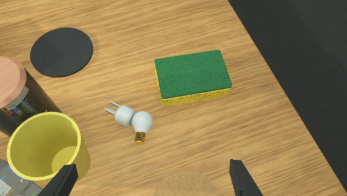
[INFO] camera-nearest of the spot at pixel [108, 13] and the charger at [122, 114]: the charger at [122, 114]
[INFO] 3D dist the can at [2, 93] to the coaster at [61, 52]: 7.2 inches
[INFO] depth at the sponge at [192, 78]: 14.9 inches
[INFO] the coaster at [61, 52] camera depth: 16.9 inches
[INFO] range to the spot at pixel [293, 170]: 13.9 inches
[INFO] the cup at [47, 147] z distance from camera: 13.1 inches
